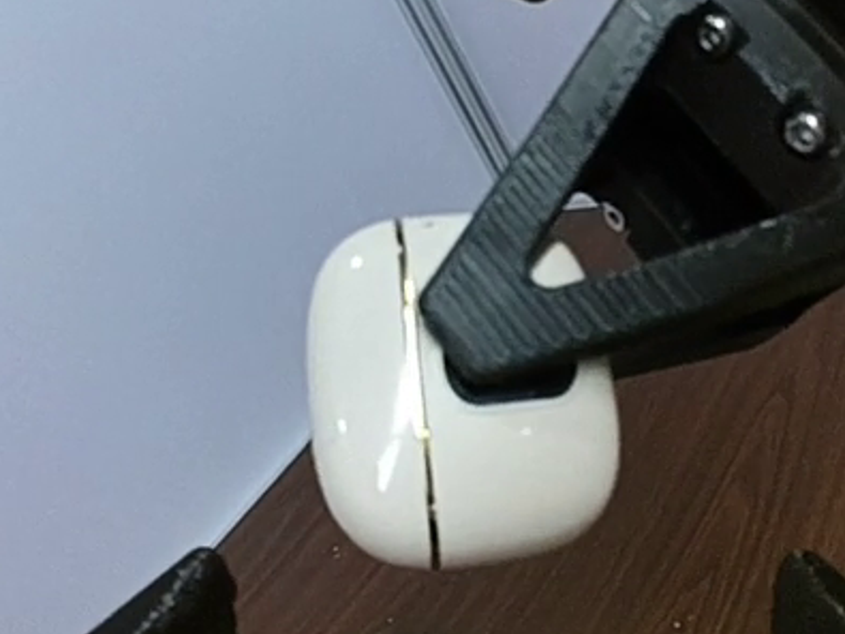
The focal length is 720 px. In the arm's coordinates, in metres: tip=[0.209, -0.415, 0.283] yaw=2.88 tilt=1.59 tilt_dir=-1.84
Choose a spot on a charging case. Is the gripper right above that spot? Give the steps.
Charging case: at (437, 476)
Going straight down, the gripper lands at: (503, 598)
Offset right in the picture ≈ 0.001 m
Offset up in the picture ≈ 0.004 m
Picture right, in the arm's axes = (cos(yaw), sin(yaw)) = (cos(2.88), sin(2.88)) = (-0.966, 0.259)
Picture up, in the arm's axes = (-sin(yaw), cos(yaw)) = (-0.259, -0.966)
Move = offset right × picture right + offset up × picture up = 0.001 × (-0.966, 0.259) + 0.004 × (-0.259, -0.966) = (-0.002, -0.004) m
Target = tip + move = (0.209, -0.415) + (-0.002, -0.004) = (0.207, -0.419) m
Length of the move = √((-0.002)² + (-0.004)²) = 0.004 m
Lined up (within 0.02 m)? 0.004 < 0.02, so yes
